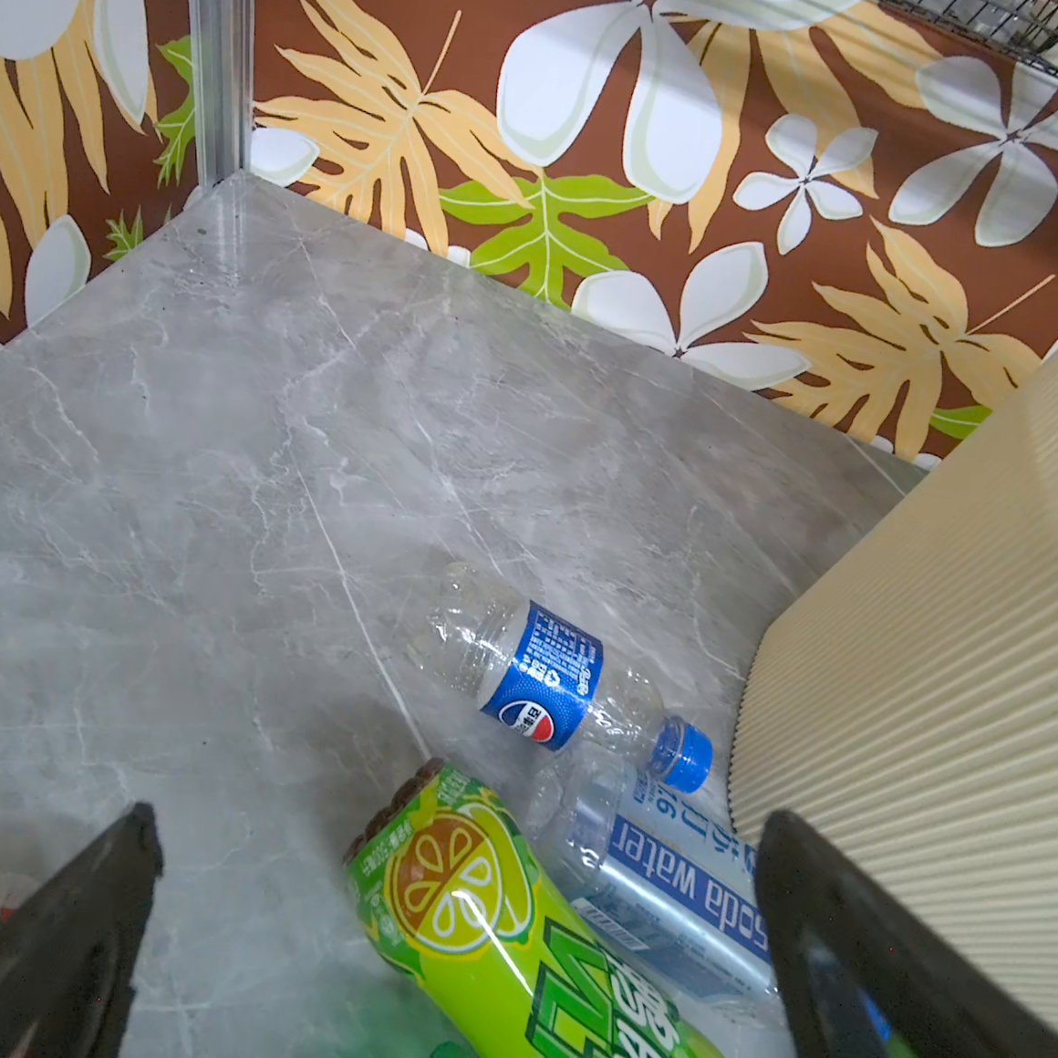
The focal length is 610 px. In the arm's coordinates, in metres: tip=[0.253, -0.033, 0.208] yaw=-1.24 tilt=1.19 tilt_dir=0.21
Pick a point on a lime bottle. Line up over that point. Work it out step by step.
Lime bottle: at (490, 922)
Spot straight below the gripper: (306, 984)
Gap right in the image: about 0.055 m
Gap up in the image: about 0.012 m
Image right, in the arm's axes = (cos(yaw), sin(yaw)) = (cos(-1.24), sin(-1.24)) = (0.325, -0.946)
Image up, in the arm's axes = (-sin(yaw), cos(yaw)) = (0.946, 0.325)
Move = gap right * image right + gap up * image up = 0.055 * (0.325, -0.946) + 0.012 * (0.946, 0.325) = (0.029, -0.048) m
Target = tip + move = (0.253, -0.033) + (0.029, -0.048) = (0.282, -0.081) m
Length of the move = sqrt(0.029^2 + (-0.048)^2) = 0.056 m
Lined up already (within 0.02 m)? 0.056 >= 0.02, so no
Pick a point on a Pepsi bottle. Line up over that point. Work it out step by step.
Pepsi bottle: at (539, 683)
Spot straight below the gripper: (306, 984)
Gap right in the image: about 0.087 m
Gap up in the image: about 0.103 m
Image right, in the arm's axes = (cos(yaw), sin(yaw)) = (cos(-1.24), sin(-1.24)) = (0.325, -0.946)
Image up, in the arm's axes = (-sin(yaw), cos(yaw)) = (0.946, 0.325)
Move = gap right * image right + gap up * image up = 0.087 * (0.325, -0.946) + 0.103 * (0.946, 0.325) = (0.126, -0.049) m
Target = tip + move = (0.253, -0.033) + (0.126, -0.049) = (0.379, -0.082) m
Length of the move = sqrt(0.126^2 + (-0.049)^2) = 0.135 m
Lined up already (within 0.02 m)? 0.135 >= 0.02, so no
